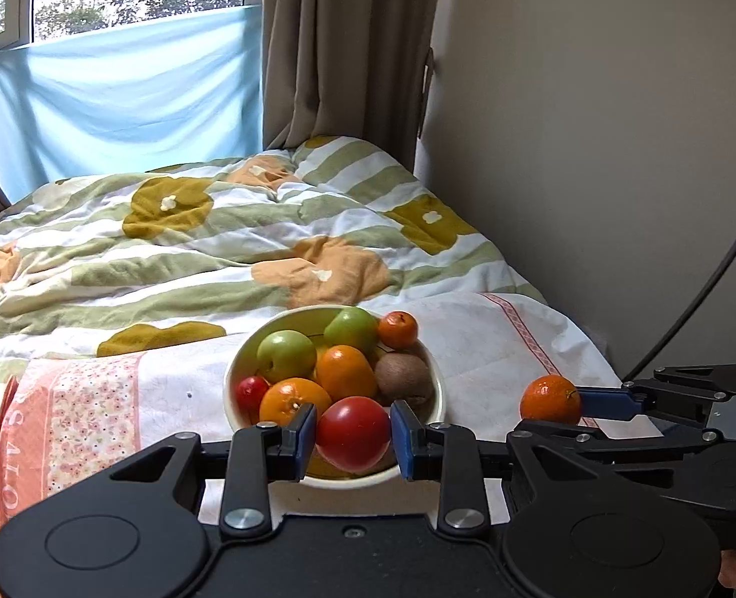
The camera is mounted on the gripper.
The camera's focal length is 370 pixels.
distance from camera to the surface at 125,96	102.4 cm
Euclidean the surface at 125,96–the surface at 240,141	52.2 cm
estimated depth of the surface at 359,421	14.1 cm
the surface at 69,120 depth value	94.8 cm
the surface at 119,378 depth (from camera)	32.1 cm
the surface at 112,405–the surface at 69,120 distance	135.3 cm
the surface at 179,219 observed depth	81.3 cm
